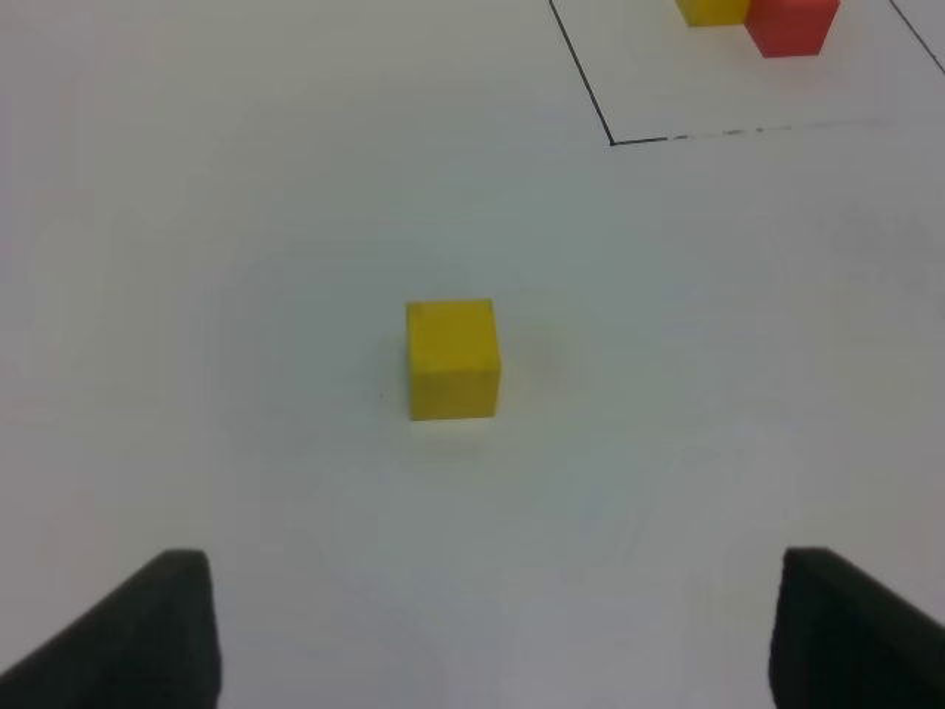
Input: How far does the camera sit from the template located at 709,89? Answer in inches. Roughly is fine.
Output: Approximately 23 inches
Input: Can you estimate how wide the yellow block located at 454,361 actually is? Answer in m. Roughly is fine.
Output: Approximately 0.04 metres
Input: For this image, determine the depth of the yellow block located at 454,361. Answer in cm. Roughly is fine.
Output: Approximately 38 centimetres
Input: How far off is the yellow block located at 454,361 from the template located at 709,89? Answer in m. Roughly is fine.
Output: Approximately 0.30 metres
